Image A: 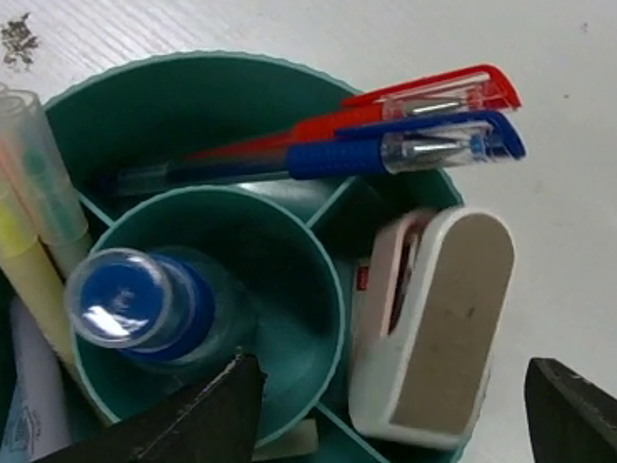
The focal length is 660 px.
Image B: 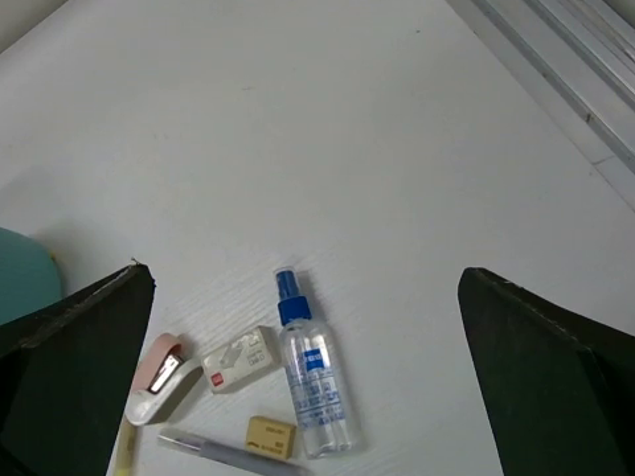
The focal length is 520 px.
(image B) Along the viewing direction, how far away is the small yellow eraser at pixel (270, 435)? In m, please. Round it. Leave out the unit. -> 0.37
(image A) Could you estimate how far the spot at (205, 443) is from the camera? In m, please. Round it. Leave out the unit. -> 0.11
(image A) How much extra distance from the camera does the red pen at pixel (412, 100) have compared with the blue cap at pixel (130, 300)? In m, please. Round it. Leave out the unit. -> 0.06
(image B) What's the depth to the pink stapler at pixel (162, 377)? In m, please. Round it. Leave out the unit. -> 0.40
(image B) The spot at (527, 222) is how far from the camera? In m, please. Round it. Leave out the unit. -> 0.36
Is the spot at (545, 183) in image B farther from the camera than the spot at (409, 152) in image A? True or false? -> True.
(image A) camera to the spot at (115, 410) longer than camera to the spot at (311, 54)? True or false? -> False.
